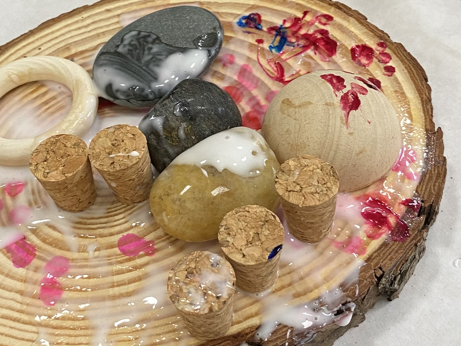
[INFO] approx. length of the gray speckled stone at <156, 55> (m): 0.071
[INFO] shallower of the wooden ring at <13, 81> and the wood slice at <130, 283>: wood slice
